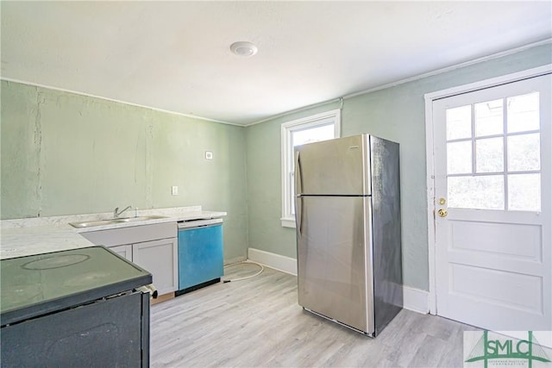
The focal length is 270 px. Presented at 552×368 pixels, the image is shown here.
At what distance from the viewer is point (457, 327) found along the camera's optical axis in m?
2.25

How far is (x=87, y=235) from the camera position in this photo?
7.64 feet

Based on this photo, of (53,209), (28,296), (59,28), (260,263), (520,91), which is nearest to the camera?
(28,296)

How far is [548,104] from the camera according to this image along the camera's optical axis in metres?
1.96

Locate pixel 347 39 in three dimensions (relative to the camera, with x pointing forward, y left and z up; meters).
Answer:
(1.88, -0.50, 1.03)

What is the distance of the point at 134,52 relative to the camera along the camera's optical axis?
6.61ft

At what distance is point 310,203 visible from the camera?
2.50 meters

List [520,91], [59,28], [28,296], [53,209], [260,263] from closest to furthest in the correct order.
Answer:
[28,296] → [59,28] → [520,91] → [53,209] → [260,263]

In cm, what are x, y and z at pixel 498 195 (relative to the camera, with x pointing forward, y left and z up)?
(216, -181, -9)

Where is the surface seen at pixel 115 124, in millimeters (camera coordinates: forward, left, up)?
(3102, 1877, 694)

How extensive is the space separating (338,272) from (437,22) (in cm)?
196

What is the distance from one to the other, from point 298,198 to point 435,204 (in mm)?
1270

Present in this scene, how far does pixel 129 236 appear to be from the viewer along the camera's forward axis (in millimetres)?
2600

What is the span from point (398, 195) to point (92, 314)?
8.37ft

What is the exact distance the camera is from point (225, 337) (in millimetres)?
2178

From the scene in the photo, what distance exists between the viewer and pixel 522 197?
6.77 feet

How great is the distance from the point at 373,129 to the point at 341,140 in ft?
2.76

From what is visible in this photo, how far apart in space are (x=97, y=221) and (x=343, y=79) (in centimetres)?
300

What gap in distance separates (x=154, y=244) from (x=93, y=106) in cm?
168

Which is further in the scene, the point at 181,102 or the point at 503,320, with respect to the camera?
the point at 181,102

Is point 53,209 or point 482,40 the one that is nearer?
point 482,40

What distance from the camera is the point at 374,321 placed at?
212 centimetres

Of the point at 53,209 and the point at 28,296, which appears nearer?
the point at 28,296
